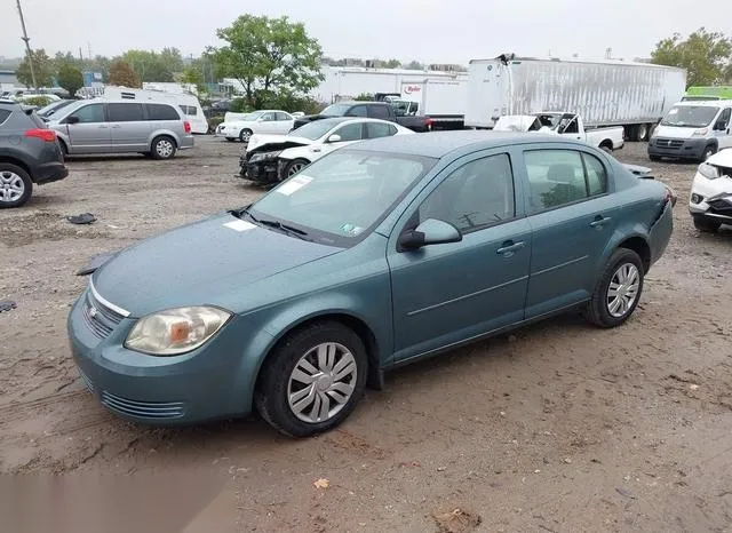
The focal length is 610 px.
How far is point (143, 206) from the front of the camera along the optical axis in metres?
10.3

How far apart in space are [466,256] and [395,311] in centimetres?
61

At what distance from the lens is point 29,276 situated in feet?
20.6

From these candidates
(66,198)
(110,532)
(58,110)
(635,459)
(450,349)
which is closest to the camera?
(110,532)

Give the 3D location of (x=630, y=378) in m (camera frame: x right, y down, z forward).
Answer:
(1.81, 0.76, 4.18)

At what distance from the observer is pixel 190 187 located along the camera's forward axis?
12.7 m

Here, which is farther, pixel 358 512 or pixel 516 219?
pixel 516 219

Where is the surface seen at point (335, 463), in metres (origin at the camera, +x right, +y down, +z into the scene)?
(-0.16, 1.02, 3.17)

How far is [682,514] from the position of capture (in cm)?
283

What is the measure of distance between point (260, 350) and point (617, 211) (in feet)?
10.2

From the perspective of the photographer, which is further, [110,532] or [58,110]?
[58,110]

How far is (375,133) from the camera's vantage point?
12930 mm

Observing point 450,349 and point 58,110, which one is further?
point 58,110

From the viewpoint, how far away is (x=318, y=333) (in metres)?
3.24

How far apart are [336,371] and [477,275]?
1.12 meters

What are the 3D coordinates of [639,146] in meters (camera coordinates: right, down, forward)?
(11.79, -5.15, 26.25)

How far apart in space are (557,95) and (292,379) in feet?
74.9

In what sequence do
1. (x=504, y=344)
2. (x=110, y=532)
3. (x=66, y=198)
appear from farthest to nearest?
(x=66, y=198), (x=504, y=344), (x=110, y=532)

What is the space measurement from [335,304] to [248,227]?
1.05m

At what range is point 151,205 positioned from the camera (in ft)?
34.2

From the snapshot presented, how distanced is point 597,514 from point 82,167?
15592 mm

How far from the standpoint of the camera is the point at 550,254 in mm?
4273

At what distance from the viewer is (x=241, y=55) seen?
41.2 m
